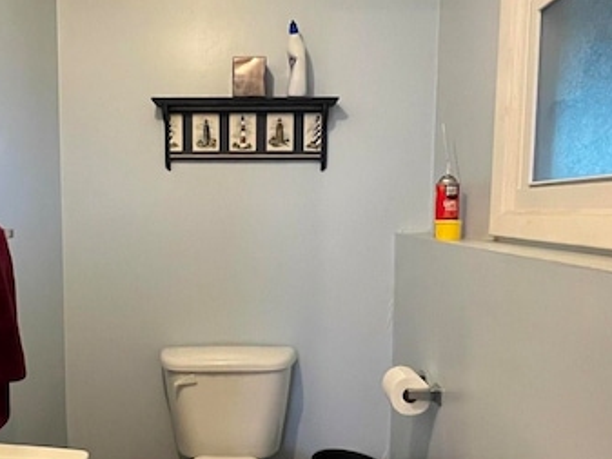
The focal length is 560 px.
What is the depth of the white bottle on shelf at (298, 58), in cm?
194.7
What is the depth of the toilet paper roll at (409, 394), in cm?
161.1
